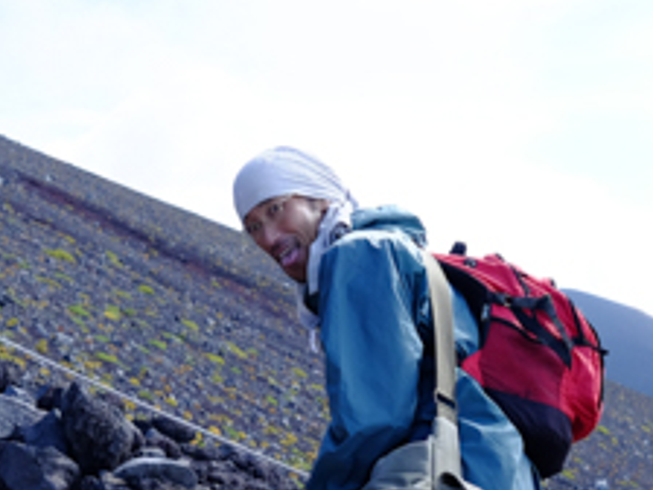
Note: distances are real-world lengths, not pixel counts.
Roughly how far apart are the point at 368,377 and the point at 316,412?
12.3 metres

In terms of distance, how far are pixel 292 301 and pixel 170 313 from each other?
27.1 ft

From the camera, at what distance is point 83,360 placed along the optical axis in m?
12.3

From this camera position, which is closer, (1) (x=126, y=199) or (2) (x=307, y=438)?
(2) (x=307, y=438)

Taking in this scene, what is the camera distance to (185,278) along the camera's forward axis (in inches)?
948

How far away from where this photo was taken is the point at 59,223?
2472 cm

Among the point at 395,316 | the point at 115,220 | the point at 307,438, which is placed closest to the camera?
the point at 395,316

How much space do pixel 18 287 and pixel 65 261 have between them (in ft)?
14.8

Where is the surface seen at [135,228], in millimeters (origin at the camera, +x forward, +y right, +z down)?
(29001, -4872, -371)

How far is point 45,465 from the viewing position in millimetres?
5989

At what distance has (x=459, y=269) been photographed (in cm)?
292

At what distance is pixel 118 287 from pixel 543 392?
17.1 m

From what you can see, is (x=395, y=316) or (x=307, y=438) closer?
(x=395, y=316)

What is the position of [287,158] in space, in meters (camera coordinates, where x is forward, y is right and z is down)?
(3.11, -0.11, -0.23)

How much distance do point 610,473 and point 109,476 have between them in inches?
576

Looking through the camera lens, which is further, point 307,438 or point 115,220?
point 115,220

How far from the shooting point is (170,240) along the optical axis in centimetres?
2916

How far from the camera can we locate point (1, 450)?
615cm

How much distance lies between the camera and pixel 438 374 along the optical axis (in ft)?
8.82

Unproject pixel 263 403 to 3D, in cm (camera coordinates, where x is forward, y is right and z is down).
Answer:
(1415, -79, 203)

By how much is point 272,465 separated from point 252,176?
13.9 ft

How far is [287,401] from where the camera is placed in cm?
1490

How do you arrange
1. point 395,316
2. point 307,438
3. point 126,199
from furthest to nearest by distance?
1. point 126,199
2. point 307,438
3. point 395,316
